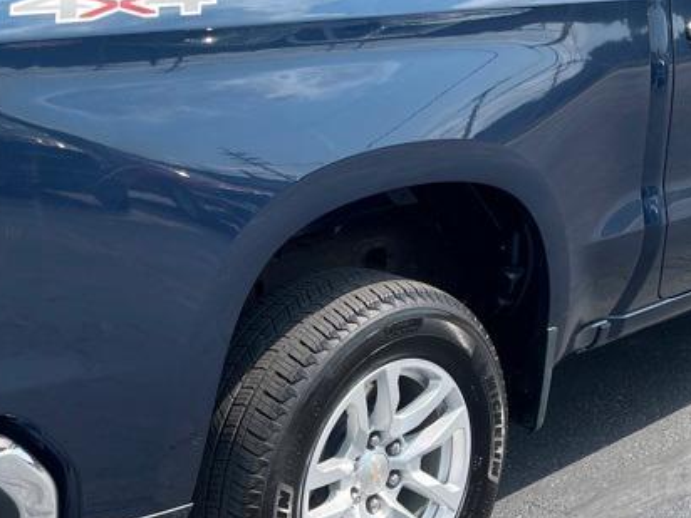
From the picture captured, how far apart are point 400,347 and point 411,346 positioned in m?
0.04

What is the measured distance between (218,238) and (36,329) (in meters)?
0.38

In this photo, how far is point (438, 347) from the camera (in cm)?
290

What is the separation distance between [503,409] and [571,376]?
1566 mm

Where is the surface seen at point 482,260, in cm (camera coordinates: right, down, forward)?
(34, 0, 335)

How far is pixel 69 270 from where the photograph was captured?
2238 millimetres

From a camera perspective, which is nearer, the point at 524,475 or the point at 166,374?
the point at 166,374

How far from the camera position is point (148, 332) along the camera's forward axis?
7.77 ft

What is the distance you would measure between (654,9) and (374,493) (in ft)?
4.58

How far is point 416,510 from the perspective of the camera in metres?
3.05

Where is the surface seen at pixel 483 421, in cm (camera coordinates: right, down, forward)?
(31, 37, 307)

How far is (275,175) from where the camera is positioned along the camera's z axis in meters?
2.49

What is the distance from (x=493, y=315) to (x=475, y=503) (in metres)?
0.54

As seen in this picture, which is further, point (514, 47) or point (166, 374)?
point (514, 47)

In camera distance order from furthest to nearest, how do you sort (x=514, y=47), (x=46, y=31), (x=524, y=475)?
(x=524, y=475) → (x=514, y=47) → (x=46, y=31)

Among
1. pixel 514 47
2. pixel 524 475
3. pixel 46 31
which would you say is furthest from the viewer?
pixel 524 475

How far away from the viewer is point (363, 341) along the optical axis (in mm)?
2696

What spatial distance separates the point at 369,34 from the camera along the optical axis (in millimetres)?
2652

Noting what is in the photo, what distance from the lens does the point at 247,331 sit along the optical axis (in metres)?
2.67

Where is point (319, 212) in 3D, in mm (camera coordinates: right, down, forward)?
(-52, -93, 2615)

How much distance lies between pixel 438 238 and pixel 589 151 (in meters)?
0.42

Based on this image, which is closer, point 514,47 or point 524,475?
point 514,47

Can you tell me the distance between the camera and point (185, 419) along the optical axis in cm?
249
